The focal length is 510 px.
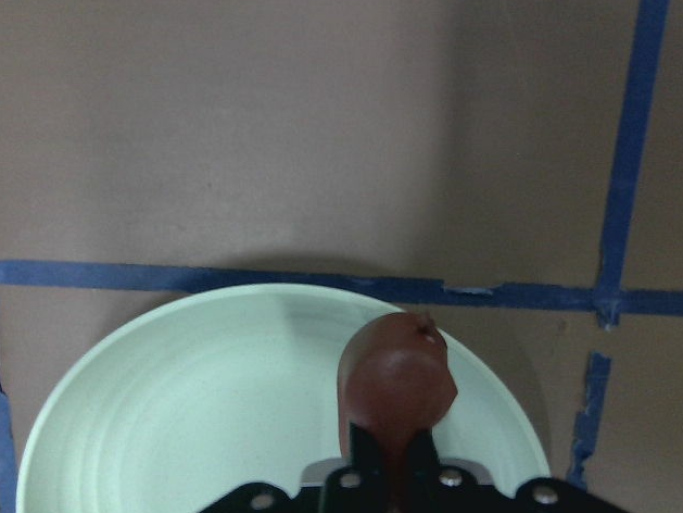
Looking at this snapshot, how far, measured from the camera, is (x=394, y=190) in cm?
19.2

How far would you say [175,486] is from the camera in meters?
0.223

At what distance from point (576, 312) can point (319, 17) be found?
150 millimetres

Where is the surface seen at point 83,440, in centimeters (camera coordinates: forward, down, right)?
(20.5, 7.4, -10.3)

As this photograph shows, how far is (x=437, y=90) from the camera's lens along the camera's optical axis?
0.599 ft

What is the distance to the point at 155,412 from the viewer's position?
0.699 ft

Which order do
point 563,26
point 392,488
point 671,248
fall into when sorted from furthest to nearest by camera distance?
point 671,248 → point 563,26 → point 392,488

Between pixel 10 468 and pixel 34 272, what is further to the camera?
pixel 10 468

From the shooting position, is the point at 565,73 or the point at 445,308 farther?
the point at 445,308

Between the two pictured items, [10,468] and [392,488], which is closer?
[392,488]

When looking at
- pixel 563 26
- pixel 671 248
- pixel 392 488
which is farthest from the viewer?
pixel 671 248

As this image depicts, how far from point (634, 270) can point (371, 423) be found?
0.129 m

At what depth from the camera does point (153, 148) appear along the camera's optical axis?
19.1 cm

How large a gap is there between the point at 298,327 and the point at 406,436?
7.4 centimetres

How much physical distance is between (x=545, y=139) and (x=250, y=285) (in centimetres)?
12.2

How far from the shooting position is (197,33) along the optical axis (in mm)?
180

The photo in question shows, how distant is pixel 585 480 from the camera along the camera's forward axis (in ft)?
0.736

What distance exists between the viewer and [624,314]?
0.204 m

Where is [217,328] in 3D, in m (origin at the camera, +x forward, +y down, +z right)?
(0.199, 0.028, -0.048)

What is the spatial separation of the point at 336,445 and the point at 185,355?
7.4 cm

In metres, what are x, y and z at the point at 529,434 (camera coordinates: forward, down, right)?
(0.192, 0.068, 0.072)

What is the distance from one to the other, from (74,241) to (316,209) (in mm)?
96

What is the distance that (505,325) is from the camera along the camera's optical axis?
20.6cm
